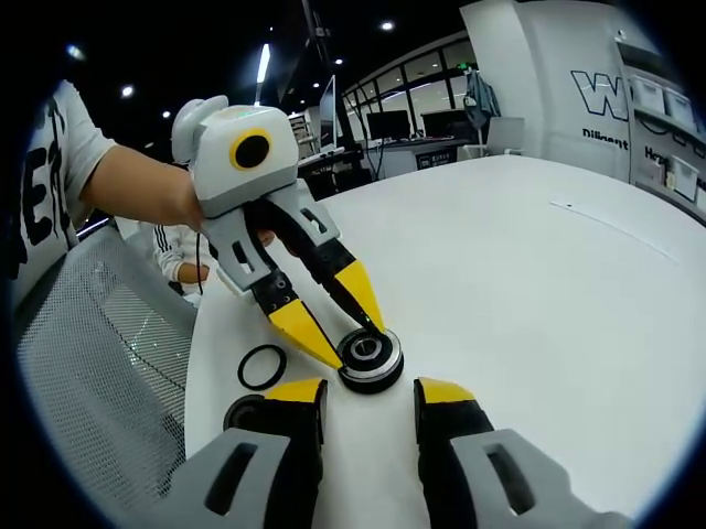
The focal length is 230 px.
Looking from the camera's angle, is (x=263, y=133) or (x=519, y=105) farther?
(x=519, y=105)

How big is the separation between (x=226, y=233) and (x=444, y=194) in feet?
1.325

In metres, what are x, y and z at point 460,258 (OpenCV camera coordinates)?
(0.102, -0.013, 0.228)

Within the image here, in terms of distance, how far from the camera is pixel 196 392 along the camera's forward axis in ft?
0.466

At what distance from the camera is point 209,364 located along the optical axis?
0.171m

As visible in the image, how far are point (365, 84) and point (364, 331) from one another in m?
5.124

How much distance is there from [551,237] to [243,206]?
327 millimetres

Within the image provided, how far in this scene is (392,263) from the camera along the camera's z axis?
0.249m

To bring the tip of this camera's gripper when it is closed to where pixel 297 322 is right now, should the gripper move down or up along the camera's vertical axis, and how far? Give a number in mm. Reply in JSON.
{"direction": "up", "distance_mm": 34}

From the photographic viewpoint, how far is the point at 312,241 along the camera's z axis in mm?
149

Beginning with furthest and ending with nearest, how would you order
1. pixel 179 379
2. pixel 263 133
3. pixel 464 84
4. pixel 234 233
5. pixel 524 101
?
pixel 464 84, pixel 524 101, pixel 179 379, pixel 234 233, pixel 263 133

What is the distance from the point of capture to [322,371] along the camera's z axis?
14.9 centimetres

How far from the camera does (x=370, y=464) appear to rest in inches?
3.50

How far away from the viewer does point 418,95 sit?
300.0 cm

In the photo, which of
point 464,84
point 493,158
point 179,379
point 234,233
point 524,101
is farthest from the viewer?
point 464,84

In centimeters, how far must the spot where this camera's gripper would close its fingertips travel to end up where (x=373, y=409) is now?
2.0

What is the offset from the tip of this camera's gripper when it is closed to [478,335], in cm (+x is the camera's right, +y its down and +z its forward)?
(7.6, -1.7, 1.8)

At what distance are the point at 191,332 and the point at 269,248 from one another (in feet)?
0.651

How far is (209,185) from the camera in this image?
0.365 feet

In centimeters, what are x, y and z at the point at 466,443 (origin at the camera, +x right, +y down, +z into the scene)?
(2.8, 4.6, 4.5)

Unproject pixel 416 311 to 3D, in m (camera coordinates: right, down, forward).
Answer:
(0.043, 0.032, 0.180)

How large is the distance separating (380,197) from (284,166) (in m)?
0.368

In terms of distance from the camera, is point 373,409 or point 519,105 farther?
point 519,105

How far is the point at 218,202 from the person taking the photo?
12.5 centimetres

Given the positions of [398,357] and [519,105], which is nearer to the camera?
[398,357]

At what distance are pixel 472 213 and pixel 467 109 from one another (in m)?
2.194

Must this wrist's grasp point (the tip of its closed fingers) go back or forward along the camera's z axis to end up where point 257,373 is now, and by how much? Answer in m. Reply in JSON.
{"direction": "forward", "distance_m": 0.031}
